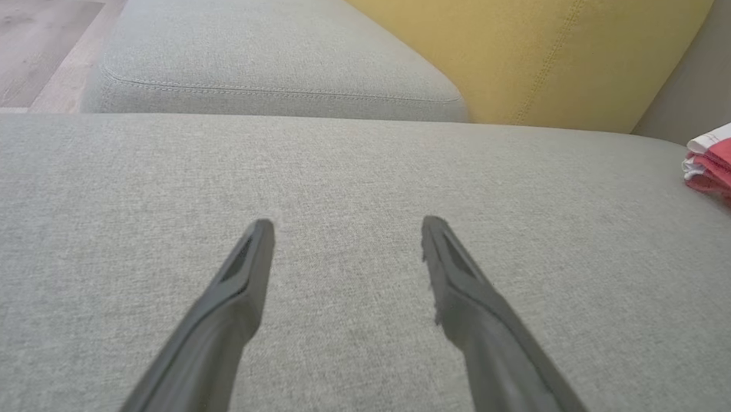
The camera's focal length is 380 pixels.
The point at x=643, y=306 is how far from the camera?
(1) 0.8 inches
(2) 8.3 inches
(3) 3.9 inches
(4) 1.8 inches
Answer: (2)
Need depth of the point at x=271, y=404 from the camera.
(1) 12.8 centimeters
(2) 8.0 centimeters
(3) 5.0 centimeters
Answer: (1)
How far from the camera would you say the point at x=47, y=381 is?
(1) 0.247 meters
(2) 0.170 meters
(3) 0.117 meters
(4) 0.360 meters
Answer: (3)
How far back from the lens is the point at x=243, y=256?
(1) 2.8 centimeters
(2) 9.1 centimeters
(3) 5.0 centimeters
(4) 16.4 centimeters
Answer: (2)
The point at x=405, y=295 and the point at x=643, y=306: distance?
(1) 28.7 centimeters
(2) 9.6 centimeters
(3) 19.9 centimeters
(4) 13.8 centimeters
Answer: (4)
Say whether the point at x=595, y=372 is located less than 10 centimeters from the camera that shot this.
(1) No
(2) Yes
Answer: (1)
